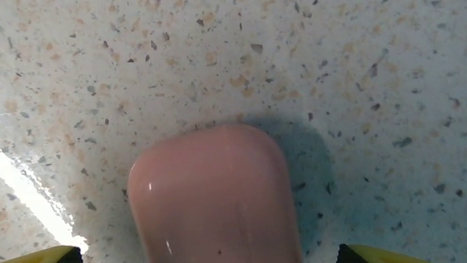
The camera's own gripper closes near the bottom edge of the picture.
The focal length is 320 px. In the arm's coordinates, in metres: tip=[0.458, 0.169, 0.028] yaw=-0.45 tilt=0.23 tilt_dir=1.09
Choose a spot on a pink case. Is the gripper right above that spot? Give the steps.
Pink case: at (215, 224)
Spot straight below the gripper: (209, 260)
Error right in the image ≈ 0.002 m
Error up in the image ≈ 0.014 m
Image right, in the arm's axes = (cos(yaw), sin(yaw)) = (cos(-0.45), sin(-0.45)) = (0.900, -0.435)
Image up, in the arm's axes = (-sin(yaw), cos(yaw)) = (0.435, 0.900)
Move = error right × image right + error up × image up = 0.002 × (0.900, -0.435) + 0.014 × (0.435, 0.900) = (0.008, 0.012) m
New position = tip + move = (0.458, 0.169) + (0.008, 0.012) = (0.466, 0.181) m
Distance to move = √(0.008² + 0.012²) = 0.014 m
Lined up (within 0.02 m)? 0.014 < 0.02, so yes
